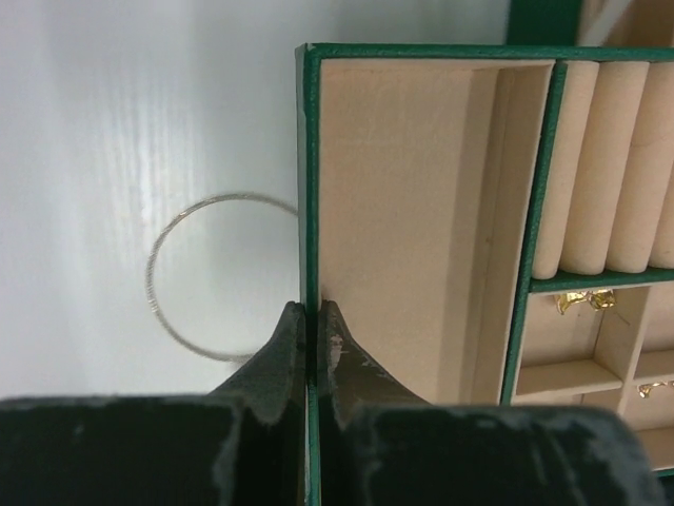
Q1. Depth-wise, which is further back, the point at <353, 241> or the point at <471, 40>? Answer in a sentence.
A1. Comparing how far the point at <353, 241> and the point at <471, 40> are from the camera, the farther is the point at <471, 40>.

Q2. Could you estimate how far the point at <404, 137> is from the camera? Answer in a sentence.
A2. Seen from the camera, the point at <404, 137> lies at a depth of 133 millimeters.

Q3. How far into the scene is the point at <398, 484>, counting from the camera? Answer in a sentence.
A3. The distance between the lens and the point at <398, 484> is 30 millimeters.

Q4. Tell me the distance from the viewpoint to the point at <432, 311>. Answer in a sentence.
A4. The camera sees the point at <432, 311> at a depth of 148 millimeters.

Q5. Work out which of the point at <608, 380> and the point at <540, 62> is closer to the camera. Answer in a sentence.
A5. When the point at <608, 380> and the point at <540, 62> are compared by distance to the camera, the closer is the point at <540, 62>.

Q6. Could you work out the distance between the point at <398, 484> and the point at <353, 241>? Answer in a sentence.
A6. Measured point to point, the point at <398, 484> and the point at <353, 241> are 110 millimeters apart.

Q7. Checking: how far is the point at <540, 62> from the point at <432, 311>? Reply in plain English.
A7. Straight-line distance, the point at <540, 62> to the point at <432, 311>: 78 millimeters.

